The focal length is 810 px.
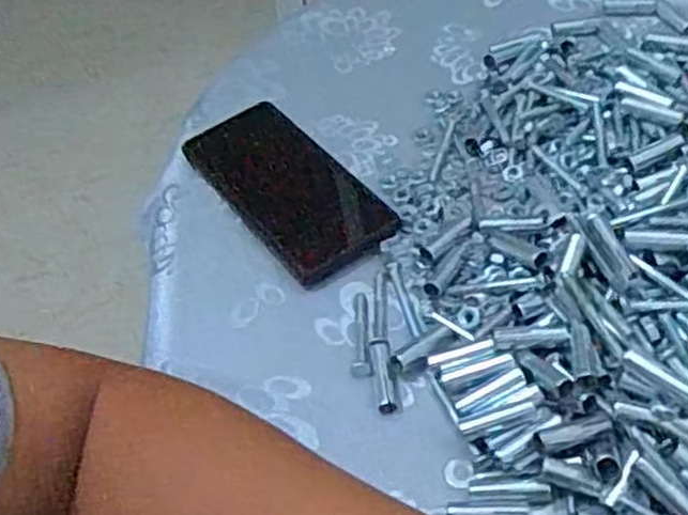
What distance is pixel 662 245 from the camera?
44.0cm

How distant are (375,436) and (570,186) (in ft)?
0.668

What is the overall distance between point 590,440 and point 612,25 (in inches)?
14.58

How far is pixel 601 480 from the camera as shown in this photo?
379mm

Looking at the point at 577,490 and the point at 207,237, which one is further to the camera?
the point at 207,237

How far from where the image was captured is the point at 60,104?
178.4 cm

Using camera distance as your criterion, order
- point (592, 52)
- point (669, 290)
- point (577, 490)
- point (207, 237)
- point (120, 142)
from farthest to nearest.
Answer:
point (120, 142) → point (592, 52) → point (207, 237) → point (669, 290) → point (577, 490)

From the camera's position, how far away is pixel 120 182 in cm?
171.6

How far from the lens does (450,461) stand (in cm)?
40.5

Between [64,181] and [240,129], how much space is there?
1286 millimetres

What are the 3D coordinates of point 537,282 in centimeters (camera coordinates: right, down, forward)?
(10.8, 1.4, 44.7)

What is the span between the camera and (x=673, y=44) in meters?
0.577

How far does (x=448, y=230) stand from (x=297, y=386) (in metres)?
0.134

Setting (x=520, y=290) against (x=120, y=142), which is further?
(x=120, y=142)

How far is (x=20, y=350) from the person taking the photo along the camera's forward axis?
1.193 feet

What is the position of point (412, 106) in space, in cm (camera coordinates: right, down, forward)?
(5.0, -11.0, 58.4)

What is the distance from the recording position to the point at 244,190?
1.814 feet

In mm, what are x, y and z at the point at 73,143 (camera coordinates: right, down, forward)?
(-589, -248, 1771)

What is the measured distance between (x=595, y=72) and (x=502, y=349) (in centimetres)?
24.5

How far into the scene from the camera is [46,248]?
1.623 meters

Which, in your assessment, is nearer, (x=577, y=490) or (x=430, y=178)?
(x=577, y=490)

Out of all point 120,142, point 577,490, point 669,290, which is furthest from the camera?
point 120,142

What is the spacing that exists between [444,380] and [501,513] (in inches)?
3.07
